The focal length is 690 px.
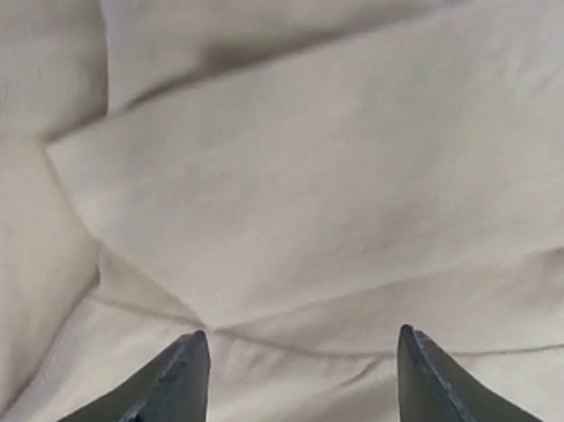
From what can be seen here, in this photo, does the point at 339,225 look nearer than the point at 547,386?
Yes

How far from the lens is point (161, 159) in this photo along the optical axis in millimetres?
208

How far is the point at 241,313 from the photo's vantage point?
0.755ft

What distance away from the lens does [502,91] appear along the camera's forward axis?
20.3 centimetres

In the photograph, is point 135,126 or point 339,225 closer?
point 135,126

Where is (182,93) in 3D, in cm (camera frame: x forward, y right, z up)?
(19.7, -2.8, 3.3)

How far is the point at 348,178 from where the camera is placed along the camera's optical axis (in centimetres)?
21.7

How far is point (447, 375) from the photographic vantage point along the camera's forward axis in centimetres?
11.3

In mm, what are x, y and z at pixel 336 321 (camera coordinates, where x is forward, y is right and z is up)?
(240, 19, -39)

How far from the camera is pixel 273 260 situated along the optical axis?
0.23 metres

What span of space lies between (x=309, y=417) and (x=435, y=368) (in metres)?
0.14

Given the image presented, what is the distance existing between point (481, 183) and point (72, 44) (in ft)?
0.43

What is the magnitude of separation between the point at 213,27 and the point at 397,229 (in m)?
0.09

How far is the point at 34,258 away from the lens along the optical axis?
0.706 feet

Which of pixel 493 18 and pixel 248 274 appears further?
pixel 248 274

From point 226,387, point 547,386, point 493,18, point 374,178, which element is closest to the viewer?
point 493,18

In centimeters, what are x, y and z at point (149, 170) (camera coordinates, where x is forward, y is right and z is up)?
(21.0, -4.0, 1.2)

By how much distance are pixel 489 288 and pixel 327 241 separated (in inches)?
2.72

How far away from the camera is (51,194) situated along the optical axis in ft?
0.69

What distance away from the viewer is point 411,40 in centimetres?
19.6

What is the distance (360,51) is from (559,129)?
68 millimetres

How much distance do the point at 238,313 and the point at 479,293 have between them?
0.09 meters

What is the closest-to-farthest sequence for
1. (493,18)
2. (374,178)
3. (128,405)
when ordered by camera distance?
(128,405)
(493,18)
(374,178)
